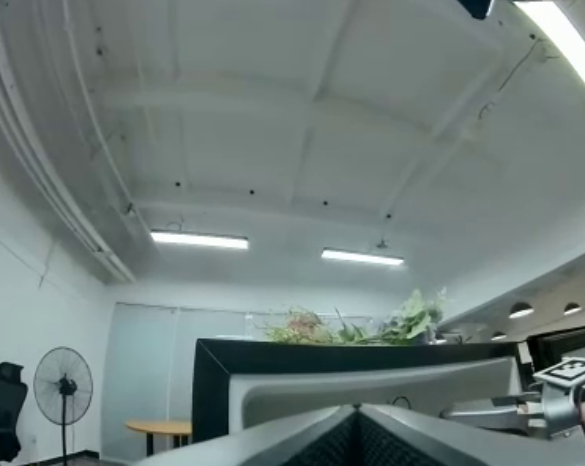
Checking: how far is the surface at 383,181 from my camera right now? Use feet.
Answer:
About 11 ft
Tell me how far into the scene the surface at 533,257 sits, measured from the camera. Use feet.
Answer:
About 7 ft
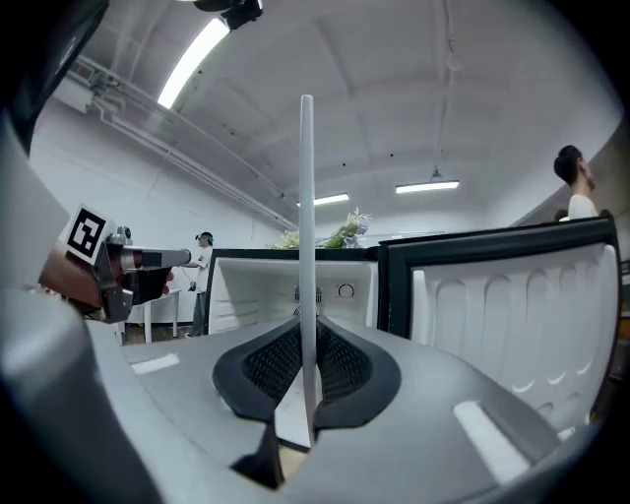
Checking: how far is the surface at 368,193 from my camera right now? Use feet.
Answer:
About 14 ft
Tell me how far into the scene the surface at 238,183 sits, measured from the camera. Use feet.
Answer:
About 11 ft
